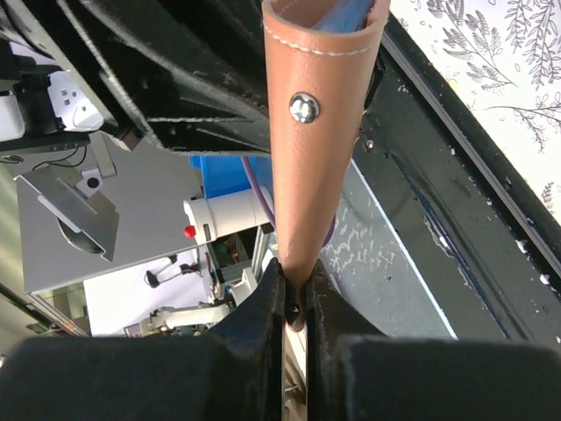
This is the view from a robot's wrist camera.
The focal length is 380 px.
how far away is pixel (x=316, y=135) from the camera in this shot 8.4 centimetres
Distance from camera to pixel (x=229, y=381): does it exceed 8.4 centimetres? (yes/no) no
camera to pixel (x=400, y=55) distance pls 32.5 centimetres
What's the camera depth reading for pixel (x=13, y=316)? 341.6 centimetres
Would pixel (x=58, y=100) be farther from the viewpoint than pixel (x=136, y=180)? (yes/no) no
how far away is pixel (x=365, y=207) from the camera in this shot 43.7 centimetres
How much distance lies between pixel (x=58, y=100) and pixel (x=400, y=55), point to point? 35.6 centimetres
